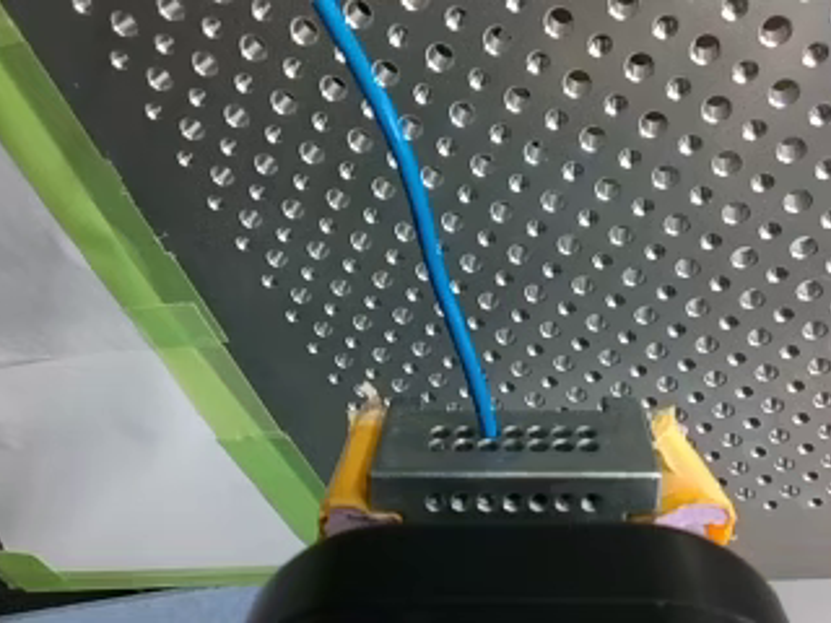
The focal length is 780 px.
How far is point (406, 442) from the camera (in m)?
0.12
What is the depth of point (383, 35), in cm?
25.0
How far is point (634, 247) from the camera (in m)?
0.29
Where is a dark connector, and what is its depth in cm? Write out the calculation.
Pixel: (518, 455)
Opposite edges: (375, 456), (655, 456)
Apparent size = 655 − 375 = 280 px
Real size ≈ 4.0 cm
Distance from the camera = focal length × real size / apparent size = 780 × 4.0 / 280 = 11.1 cm
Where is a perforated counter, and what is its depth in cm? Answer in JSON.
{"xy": [788, 260], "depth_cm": 28.4}
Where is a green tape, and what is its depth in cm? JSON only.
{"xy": [112, 260], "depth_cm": 34.1}
